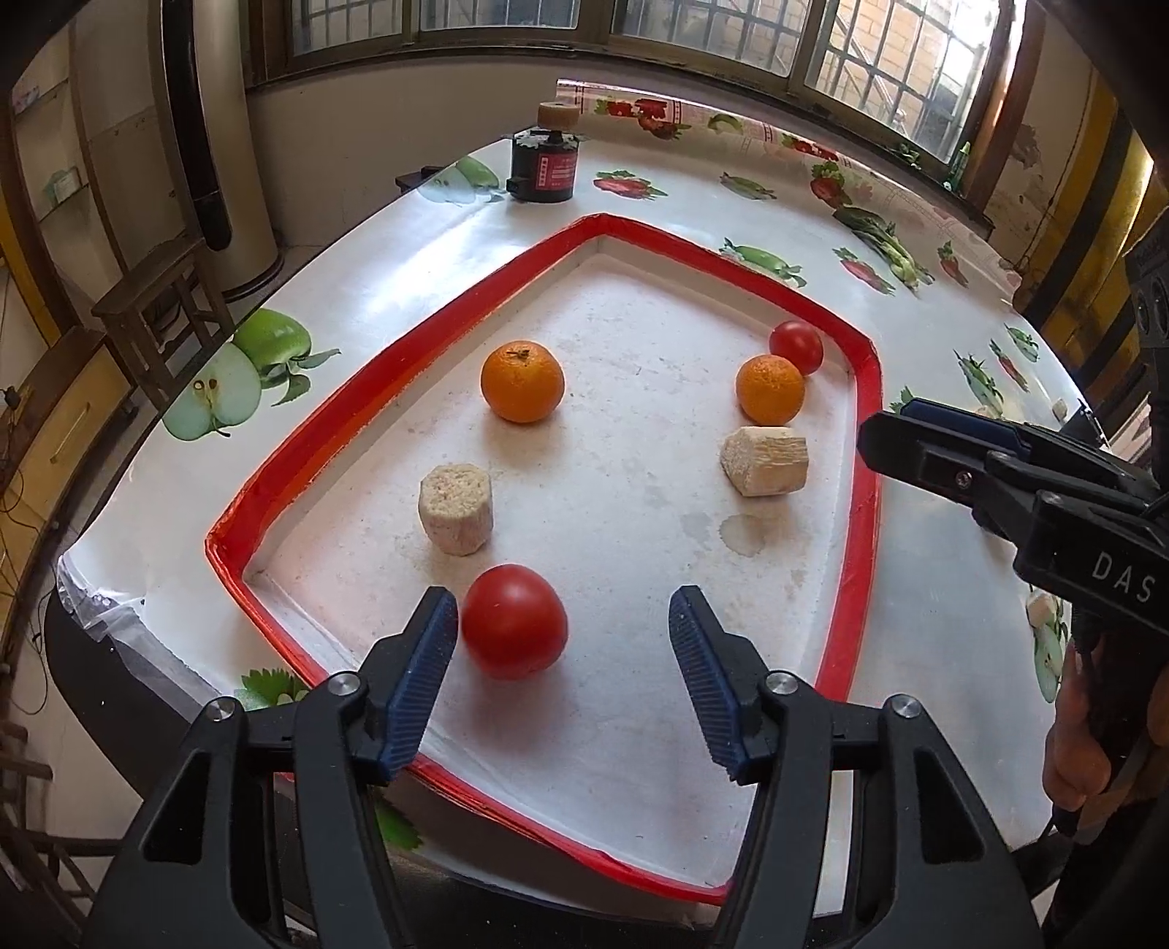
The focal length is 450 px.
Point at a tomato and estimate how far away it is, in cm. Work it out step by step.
Pixel: (513, 614)
Endpoints: (483, 573), (540, 670)
Apparent size = √((540 − 483)² + (670 − 573)²) = 113 px
Actual size ≈ 3.2 cm
Distance = focal length × actual size / apparent size = 450 × 3.2 / 113 = 12.7 cm
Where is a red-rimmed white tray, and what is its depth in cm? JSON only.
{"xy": [614, 498], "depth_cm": 17.5}
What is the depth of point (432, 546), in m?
0.156
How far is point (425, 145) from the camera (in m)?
1.196
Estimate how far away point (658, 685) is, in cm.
13.4
